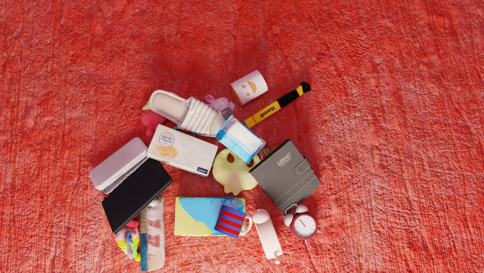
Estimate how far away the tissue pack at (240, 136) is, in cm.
108.7
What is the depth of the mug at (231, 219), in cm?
102.5
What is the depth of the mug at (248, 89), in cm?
117.2
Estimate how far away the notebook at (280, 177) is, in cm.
108.1
